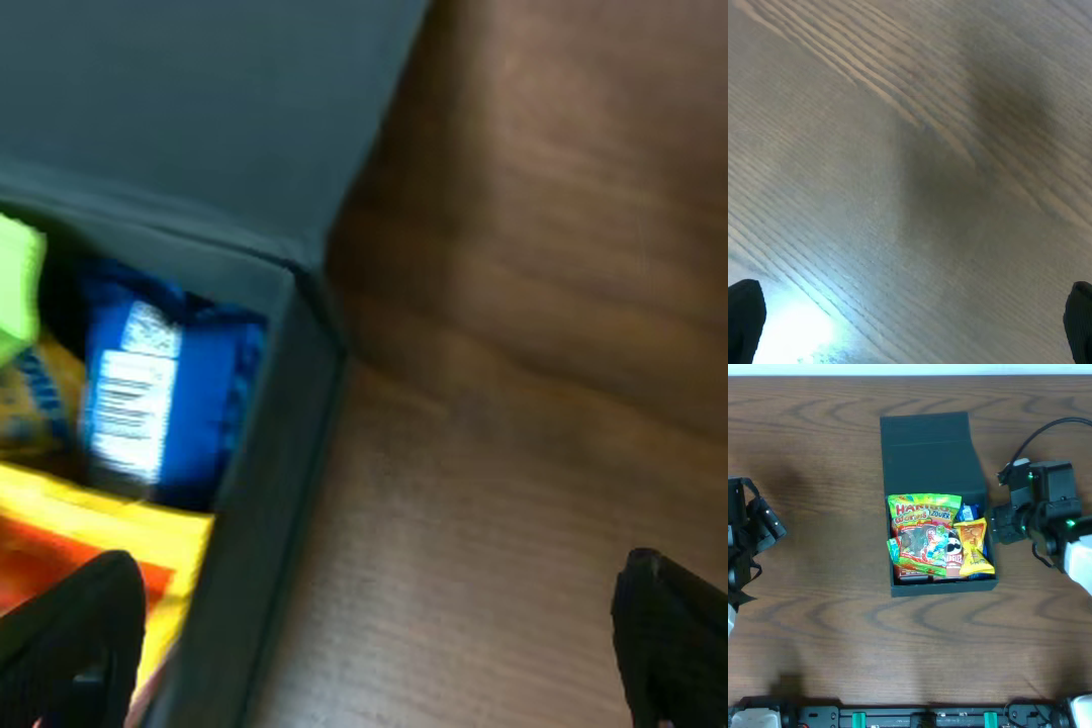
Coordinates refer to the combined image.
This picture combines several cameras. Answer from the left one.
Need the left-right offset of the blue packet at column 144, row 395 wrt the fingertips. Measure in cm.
left by 4.9 centimeters
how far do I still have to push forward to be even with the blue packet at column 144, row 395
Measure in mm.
53 millimeters
